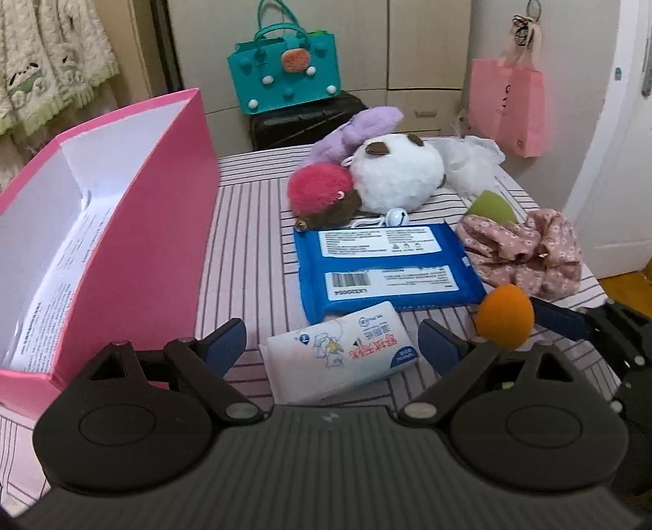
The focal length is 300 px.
Which lies at the greater depth: the white tissue pack seen at (340, 353) or the purple plush seen at (363, 126)? Answer in a sentence.
The purple plush, it's more distant.

camera to the floral scrunchie seen at (522, 249) distance pls
Answer in mm. Tell me briefly.
Looks like 186 millimeters.

Give me the depth of the open pink box seen at (163, 196). Answer in mm. Answer in a sentence.
It's 167 millimeters away.

Camera-to-white plush seen at (397, 177) range? Answer in mm. Tell me briefly.
About 236 millimeters from the camera.

Find the distance between the striped cloth seen at (249, 228) and the camera. Answer in mm. Tell me briefly.
265 millimeters, roughly.

Taking the orange sponge egg seen at (504, 316) as the reference, how far behind it is the red pompom seen at (320, 188) in depth? Answer in mm. Tell me briefly.
Around 87 millimeters deeper.

Judging by depth only, is the blue wipes pack seen at (387, 265) nearer to the viewer than the surface at (187, 373)? (yes/no)
no

